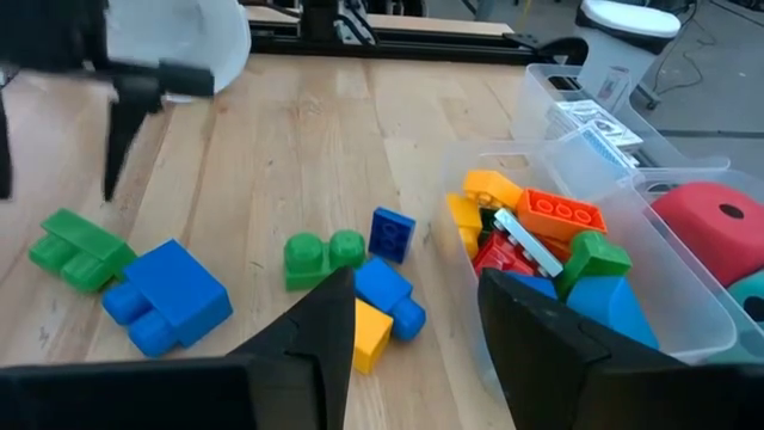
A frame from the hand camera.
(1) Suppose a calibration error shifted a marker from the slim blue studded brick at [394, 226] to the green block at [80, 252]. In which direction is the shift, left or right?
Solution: Left
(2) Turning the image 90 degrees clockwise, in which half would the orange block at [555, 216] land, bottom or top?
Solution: Bottom
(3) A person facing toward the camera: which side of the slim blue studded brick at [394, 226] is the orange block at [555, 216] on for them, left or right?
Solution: Left
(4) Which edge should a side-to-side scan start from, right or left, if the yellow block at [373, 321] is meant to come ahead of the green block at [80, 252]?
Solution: Right
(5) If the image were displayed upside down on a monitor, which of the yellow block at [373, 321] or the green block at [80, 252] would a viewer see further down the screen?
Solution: The green block
